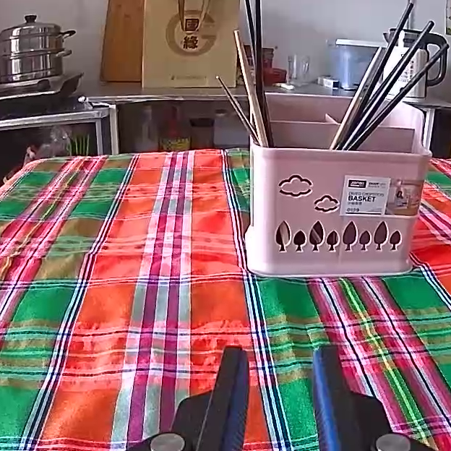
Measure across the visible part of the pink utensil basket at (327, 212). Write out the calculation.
Actual size ≈ 14.0 cm
Edges: (251, 183), (421, 194)
Size in the image = √((421 − 251)² + (194 − 183)²) = 170 px
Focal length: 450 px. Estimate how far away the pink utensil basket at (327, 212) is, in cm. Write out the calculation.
Distance = focal length × actual size / size in the image = 450 × 14.0 / 170 = 37.1 cm
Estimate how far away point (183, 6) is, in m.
1.23
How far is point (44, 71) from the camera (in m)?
1.20
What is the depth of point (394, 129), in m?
0.38
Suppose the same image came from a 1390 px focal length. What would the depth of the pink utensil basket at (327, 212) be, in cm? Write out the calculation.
Distance = focal length × actual size / size in the image = 1390 × 14.0 / 170 = 114.5 cm
